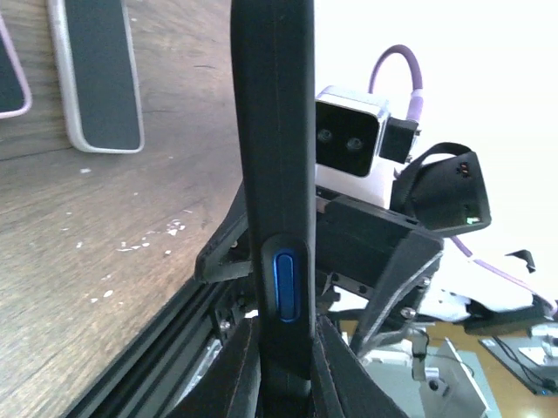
- farther from camera: point [216, 289] or point [432, 121]?
Options: point [216, 289] | point [432, 121]
- point [432, 121]
- farther from camera: point [309, 203] or point [216, 216]?
Options: point [309, 203] | point [216, 216]
- point [216, 216]
- Point [172, 270] is how far from the camera?
Options: 14 cm | 23 cm | 38 cm | 8 cm
- 38 cm
- What distance is there between point [309, 203] and point [172, 270]?
Options: 15 cm | 53 cm | 23 cm | 35 cm
- 35 cm
- please estimate depth for point [106, 180]
Options: 30 cm | 9 cm | 54 cm | 16 cm
- 30 cm
- Guess how far point [277, 398] is from the lens.
Options: 8 cm | 12 cm
- 8 cm
- What is the Euclidean distance between point [432, 121] and point [216, 289]?
Options: 53 cm | 77 cm
- 53 cm
